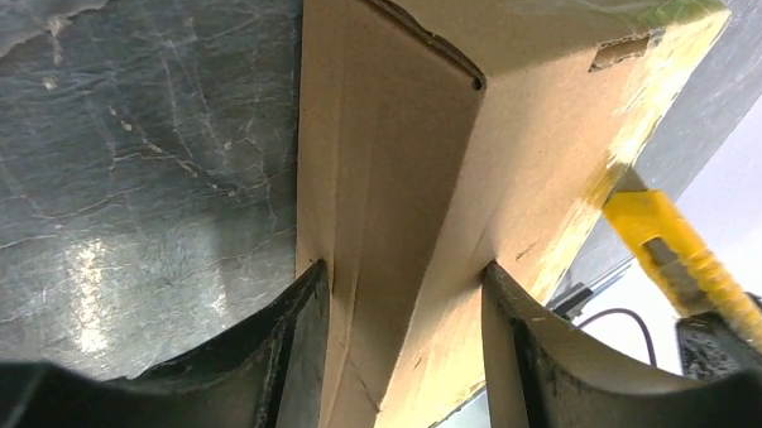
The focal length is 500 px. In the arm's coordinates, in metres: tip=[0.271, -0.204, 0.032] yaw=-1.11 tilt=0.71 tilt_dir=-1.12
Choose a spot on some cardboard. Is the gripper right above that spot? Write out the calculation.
Cardboard: at (487, 81)
Spot straight below the gripper: (404, 274)
Offset right in the image ~ -0.003 m
Offset up in the image ~ 0.084 m
Image right, in the arm's axes = (cos(yaw), sin(yaw)) = (cos(-1.11), sin(-1.11)) = (0.445, -0.896)
Image up, in the arm's axes = (-sin(yaw), cos(yaw)) = (0.896, 0.445)
Move = offset right * image right + offset up * image up = -0.003 * (0.445, -0.896) + 0.084 * (0.896, 0.445) = (0.074, 0.040) m
New position = tip + move = (0.271, -0.204) + (0.074, 0.040) = (0.345, -0.164) m
Length of the move = sqrt(0.074**2 + 0.040**2) = 0.084 m
Lined up (within 0.02 m)? 0.084 >= 0.02, so no
